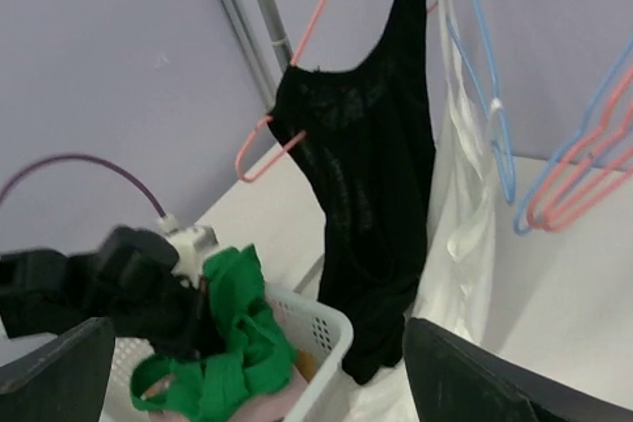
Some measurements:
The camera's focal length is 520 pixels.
Does the green garment at (x=207, y=391) lie left or right of the jaws?
left
What's the approach-axis offset to the green garment at (x=207, y=391) from the fingertips (millimeters)? Just the number.
173
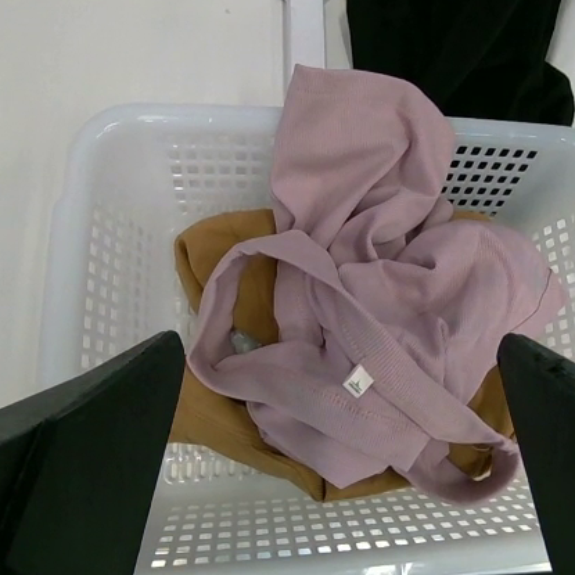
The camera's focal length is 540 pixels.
Does the black garment at (x=456, y=24) lie left or right of the jaws?
right
What's the approach-axis offset to the white basket at (x=232, y=532) from the fingertips (millimeters)? Just the number.
6
